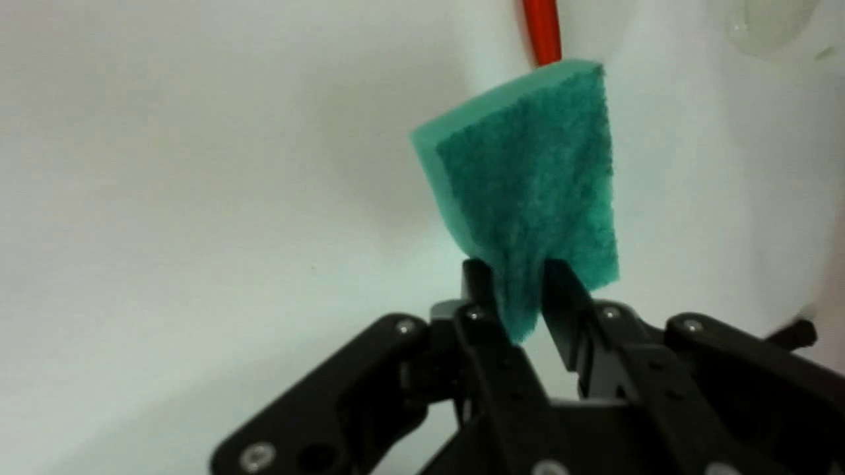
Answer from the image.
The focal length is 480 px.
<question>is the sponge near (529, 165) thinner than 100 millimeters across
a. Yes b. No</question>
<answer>a</answer>
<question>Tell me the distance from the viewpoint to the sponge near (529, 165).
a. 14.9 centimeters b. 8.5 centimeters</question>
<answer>a</answer>
